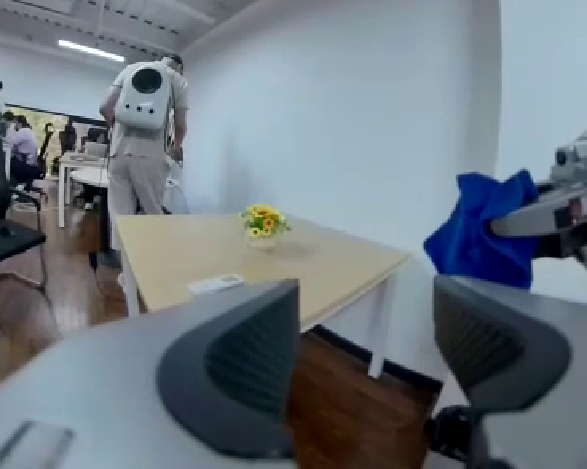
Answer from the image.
Can you tell how far the spot at 198,133 is from the camera?
Close to 262 centimeters.
Which one is deeper in the image, the spot at 549,303 or the spot at 428,70?
I think the spot at 428,70.
Give me the depth of the spot at 244,29.
The depth is 196 centimeters.
How far off is the spot at 208,165 from the spot at 340,275?
approx 208 centimeters
